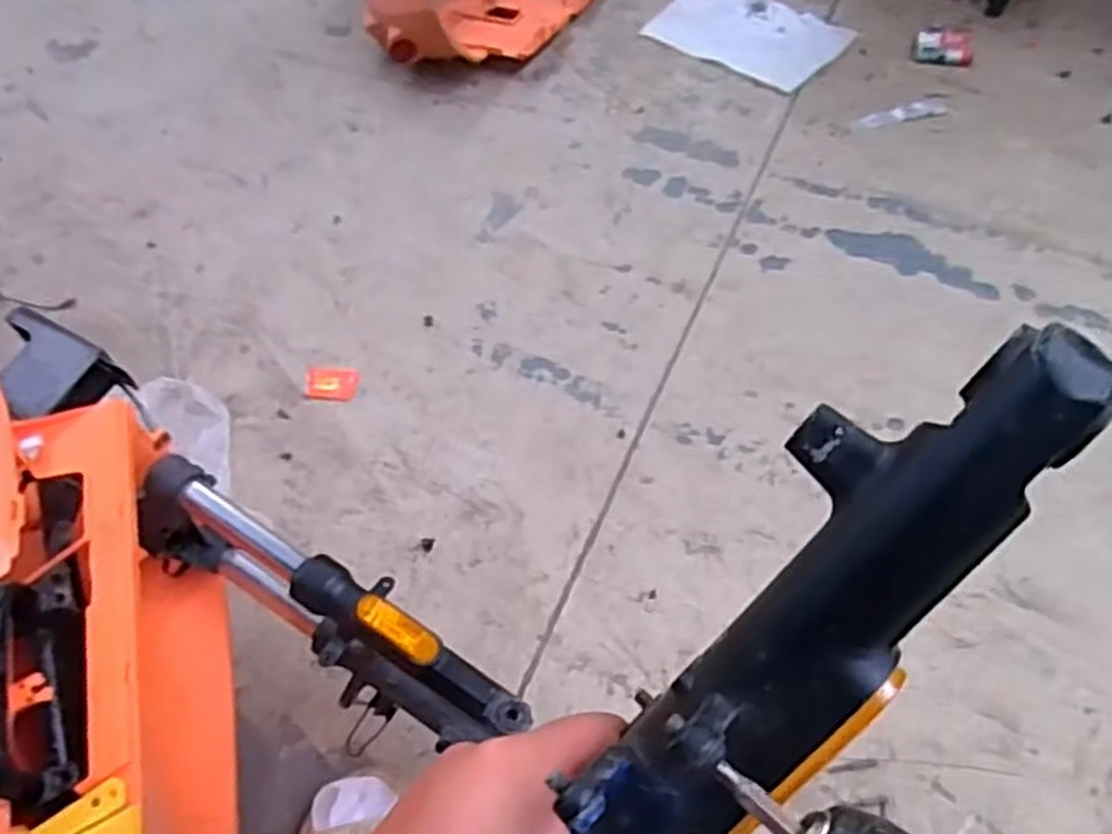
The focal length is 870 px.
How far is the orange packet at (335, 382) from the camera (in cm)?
111.7
